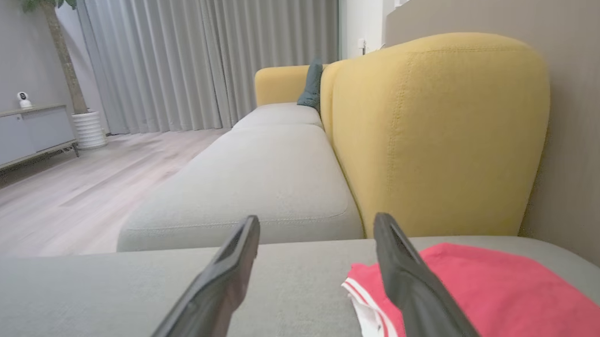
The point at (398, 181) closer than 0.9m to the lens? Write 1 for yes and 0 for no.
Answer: 1
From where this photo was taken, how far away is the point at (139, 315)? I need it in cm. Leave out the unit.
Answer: 30.9
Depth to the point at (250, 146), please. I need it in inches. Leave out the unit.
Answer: 43.9
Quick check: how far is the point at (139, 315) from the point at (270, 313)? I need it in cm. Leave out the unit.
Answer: 15.0
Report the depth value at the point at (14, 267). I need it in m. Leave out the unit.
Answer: 0.451
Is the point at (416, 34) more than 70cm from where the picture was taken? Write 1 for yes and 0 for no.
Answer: 1
